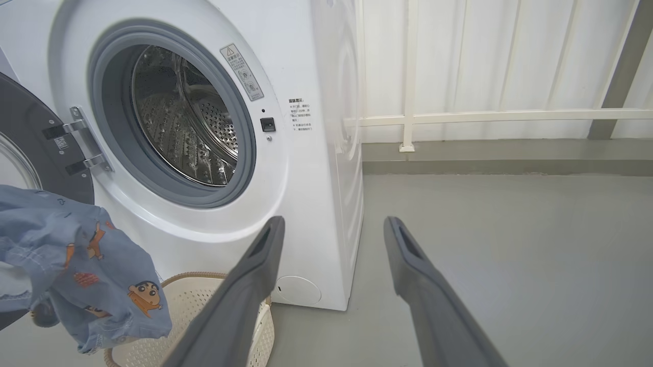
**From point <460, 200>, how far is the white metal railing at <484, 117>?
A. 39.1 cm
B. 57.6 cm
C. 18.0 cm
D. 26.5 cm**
A

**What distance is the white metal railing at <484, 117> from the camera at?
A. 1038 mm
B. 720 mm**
A

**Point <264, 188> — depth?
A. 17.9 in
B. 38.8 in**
A

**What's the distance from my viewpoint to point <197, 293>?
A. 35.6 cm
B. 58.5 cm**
B

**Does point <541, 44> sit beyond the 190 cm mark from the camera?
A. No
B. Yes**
A

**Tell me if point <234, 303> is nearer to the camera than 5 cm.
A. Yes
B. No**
B

